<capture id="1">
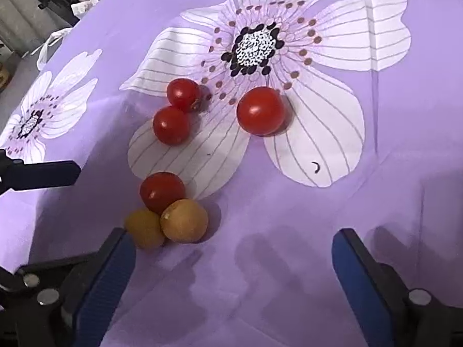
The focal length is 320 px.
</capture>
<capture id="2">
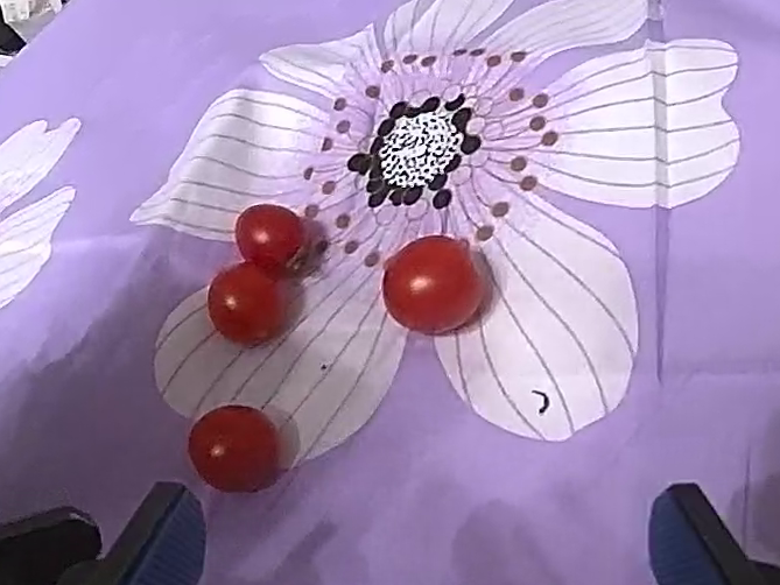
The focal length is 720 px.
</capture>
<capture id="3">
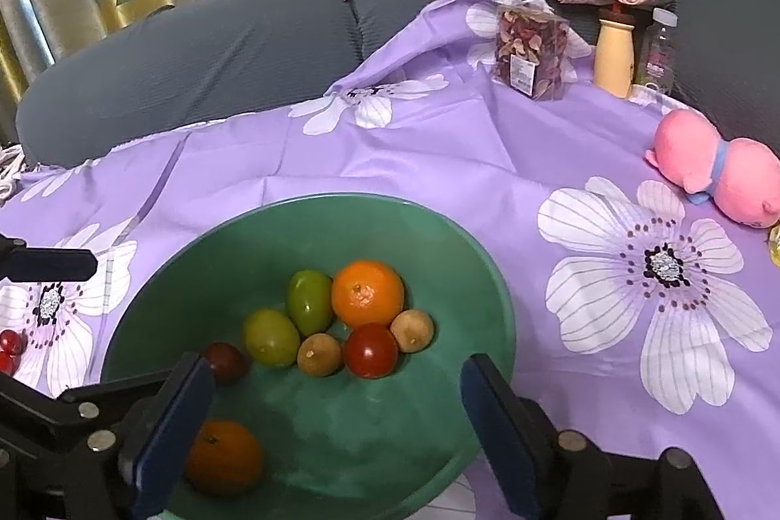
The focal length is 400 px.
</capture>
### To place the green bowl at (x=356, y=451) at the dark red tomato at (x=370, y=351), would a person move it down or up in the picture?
up

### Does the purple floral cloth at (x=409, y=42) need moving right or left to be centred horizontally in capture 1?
left

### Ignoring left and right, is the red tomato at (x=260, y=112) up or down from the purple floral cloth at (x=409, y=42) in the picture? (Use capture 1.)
down

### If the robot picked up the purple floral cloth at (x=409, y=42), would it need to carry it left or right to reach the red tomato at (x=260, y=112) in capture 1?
left

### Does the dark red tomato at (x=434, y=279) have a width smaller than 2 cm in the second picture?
no

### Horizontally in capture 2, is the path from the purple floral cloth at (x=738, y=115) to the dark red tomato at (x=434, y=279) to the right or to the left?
left

